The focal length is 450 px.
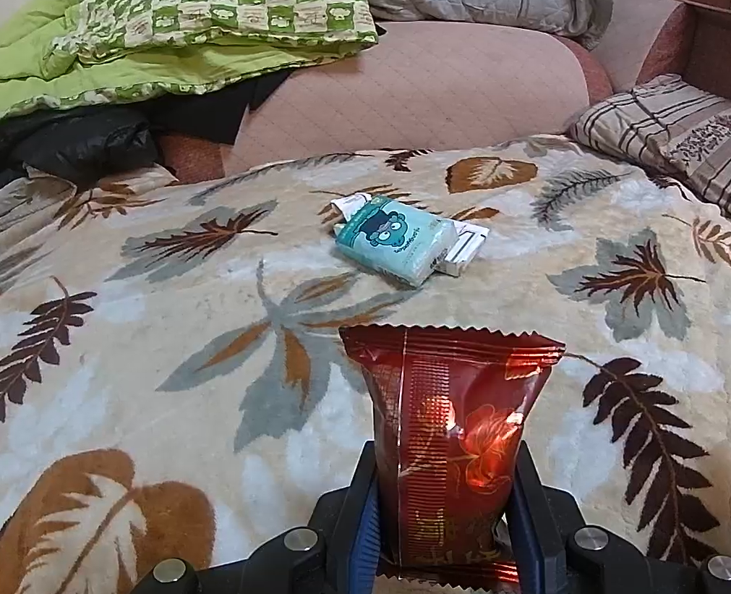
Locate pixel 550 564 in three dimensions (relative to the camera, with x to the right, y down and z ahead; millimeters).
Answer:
(31, 47, 63)

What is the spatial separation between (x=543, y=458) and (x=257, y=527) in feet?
0.41

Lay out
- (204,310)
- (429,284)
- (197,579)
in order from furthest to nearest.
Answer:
1. (429,284)
2. (204,310)
3. (197,579)

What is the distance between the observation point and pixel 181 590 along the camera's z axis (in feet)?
0.20

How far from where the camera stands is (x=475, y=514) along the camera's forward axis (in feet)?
0.27

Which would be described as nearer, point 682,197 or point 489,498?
point 489,498

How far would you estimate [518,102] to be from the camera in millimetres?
648

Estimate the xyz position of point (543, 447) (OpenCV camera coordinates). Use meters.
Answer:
(0.079, 0.067, 0.180)

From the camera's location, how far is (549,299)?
0.29m

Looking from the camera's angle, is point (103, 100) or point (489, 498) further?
point (103, 100)

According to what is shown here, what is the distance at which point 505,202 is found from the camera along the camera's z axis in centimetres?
42.0

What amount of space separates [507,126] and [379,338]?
0.66 metres

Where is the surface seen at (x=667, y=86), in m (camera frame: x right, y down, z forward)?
(0.546, -0.424, 0.635)

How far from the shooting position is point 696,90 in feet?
2.00

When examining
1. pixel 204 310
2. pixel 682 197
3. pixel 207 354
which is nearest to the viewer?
pixel 207 354

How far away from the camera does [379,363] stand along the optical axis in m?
0.10

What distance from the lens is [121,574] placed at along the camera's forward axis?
130 mm

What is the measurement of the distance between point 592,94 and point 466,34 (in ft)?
0.84

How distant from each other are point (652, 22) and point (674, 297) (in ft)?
2.43

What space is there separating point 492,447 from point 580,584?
0.109ft

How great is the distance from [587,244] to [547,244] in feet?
0.13

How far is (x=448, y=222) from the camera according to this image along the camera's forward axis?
30.4 cm

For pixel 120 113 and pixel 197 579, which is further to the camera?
pixel 120 113
